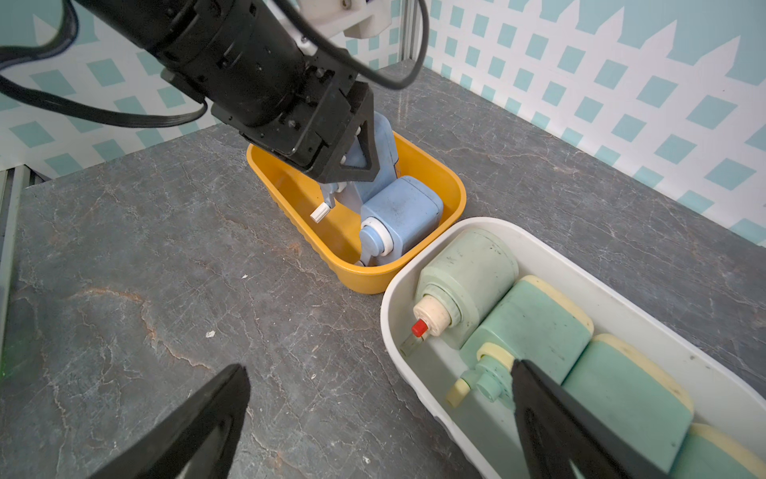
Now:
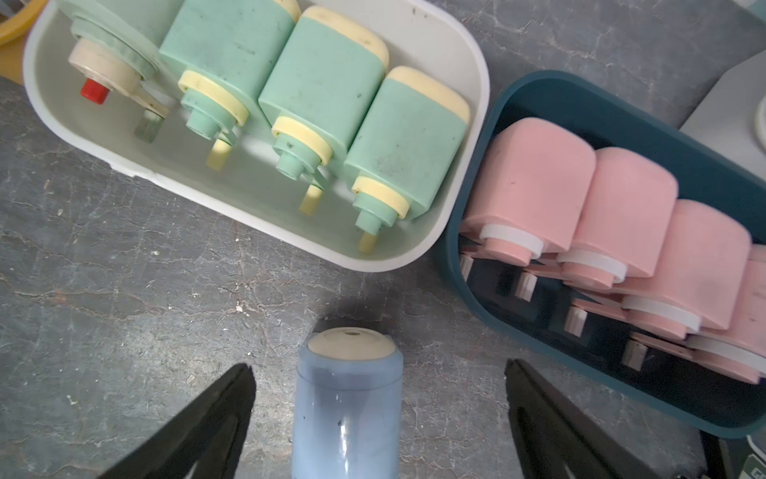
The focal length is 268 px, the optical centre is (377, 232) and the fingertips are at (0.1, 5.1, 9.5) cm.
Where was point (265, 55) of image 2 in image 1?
[571, 363]
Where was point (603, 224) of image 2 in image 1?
out of view
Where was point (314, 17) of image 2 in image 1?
[619, 349]
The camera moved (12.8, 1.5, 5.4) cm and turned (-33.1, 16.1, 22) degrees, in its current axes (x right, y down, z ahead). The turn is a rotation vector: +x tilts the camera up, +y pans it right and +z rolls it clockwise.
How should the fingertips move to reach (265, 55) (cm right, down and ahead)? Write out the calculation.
Same point in image 1: (571, 363)
Lens distortion: small
Corrected for the turn = (571, 363) rotated by (33.1, -16.1, -22) degrees = (471, 141)
Parallax in x = 471 - 265 = 206 px
Pixels from centre = 471 - 377 = 94 px
Depth = (focal length * move right - pixels from centre * move ahead) / parallax = (268 * 12.8 - 94 * 5.4) / 206 = (3430.4 - 507.6) / 206 = 2922.8 / 206 = 14.2 cm
Right of the camera ~ -5.9 cm
Down from the camera ~ -8.7 cm
Offset = (right, down, depth) - fingertips = (-5.9, -8.7, 14.2) - (0.1, 5.1, 9.5) = (-6.0, -13.8, 4.7) cm
Between the fingers? no
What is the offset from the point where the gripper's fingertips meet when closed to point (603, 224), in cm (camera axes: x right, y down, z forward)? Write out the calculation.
Same point in image 1: out of view, so can't triangulate
Depth ~ 15.4 cm
Right of the camera = (x - centre x) * depth / focal length = (603 - 377) * 15.4 / 268 = 13.0 cm
Down from the camera = (y - centre y) * depth / focal length = (224 - 232) * 15.4 / 268 = -0.5 cm
Offset = (right, down, depth) - fingertips = (13.0, -0.5, 15.4) - (0.1, 5.1, 9.5) = (12.9, -5.6, 5.9) cm
Between the fingers? no
